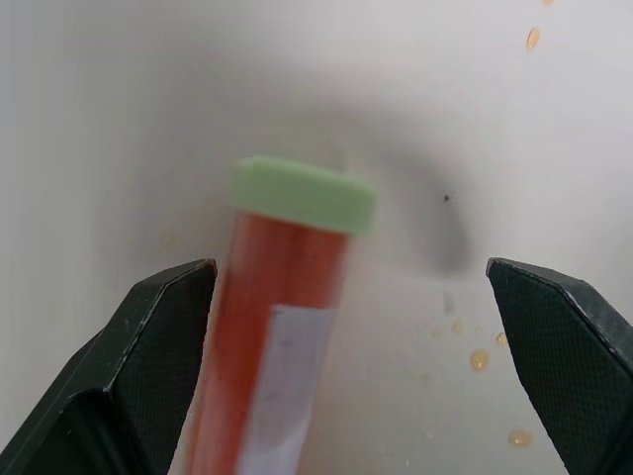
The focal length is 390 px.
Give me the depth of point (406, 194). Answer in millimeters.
around 107 millimeters

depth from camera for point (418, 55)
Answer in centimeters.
around 10.5 centimeters

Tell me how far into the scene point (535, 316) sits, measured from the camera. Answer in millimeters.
around 80 millimeters

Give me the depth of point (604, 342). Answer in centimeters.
around 6.2 centimeters

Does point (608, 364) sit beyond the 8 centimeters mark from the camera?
nope

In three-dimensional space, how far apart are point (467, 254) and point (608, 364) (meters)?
around 0.051 meters

